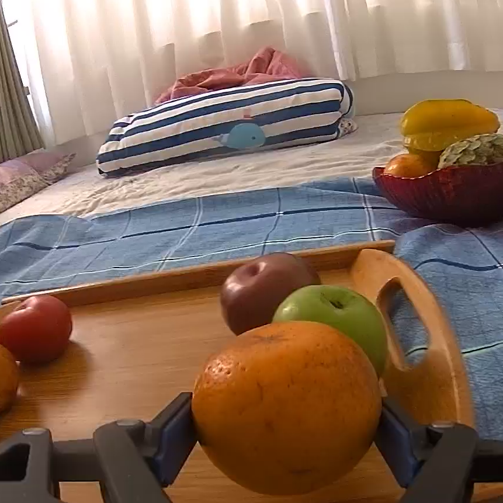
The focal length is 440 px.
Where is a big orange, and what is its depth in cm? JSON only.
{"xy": [287, 406], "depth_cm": 10.6}
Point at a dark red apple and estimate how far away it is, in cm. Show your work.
Position in the image: (260, 289)
Opposite edges: (223, 318), (300, 258)
Apparent size = sqrt((300 - 223)^2 + (318 - 258)^2) = 98 px
True size ≈ 6.1 cm
Depth = focal length * true size / apparent size = 440 * 6.1 / 98 = 27.4 cm
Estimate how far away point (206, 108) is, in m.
1.046
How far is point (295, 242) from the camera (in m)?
0.439
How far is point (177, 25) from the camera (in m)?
1.404
